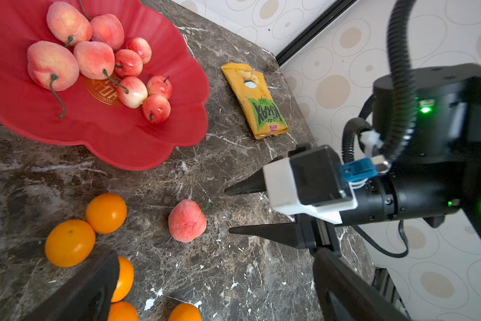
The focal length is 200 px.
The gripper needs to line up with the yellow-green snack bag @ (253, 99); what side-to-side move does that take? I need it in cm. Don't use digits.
nine centimetres right

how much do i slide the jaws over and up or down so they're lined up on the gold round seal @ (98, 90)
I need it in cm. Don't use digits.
fourteen centimetres left, three centimetres up

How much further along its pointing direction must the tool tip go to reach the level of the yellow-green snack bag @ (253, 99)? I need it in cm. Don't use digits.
thirty-nine centimetres

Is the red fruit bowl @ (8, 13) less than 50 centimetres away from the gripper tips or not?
yes

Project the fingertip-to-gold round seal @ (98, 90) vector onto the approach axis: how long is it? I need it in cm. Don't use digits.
nineteen centimetres

